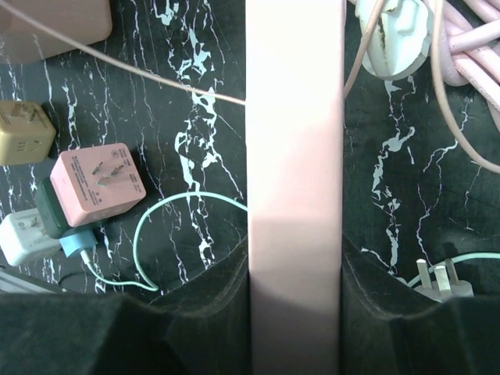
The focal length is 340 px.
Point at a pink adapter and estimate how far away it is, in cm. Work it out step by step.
Position in the image: (94, 176)
Edge pixels: (57, 194), (136, 168)
Size in pixels = √((136 - 57)² + (194 - 168)²) = 83 px
True size ≈ 7.6 cm
Depth = focal length × true size / size in pixels = 340 × 7.6 / 83 = 31.1 cm
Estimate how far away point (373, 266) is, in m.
0.099
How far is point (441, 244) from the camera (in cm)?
21.3
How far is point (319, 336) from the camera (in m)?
0.101
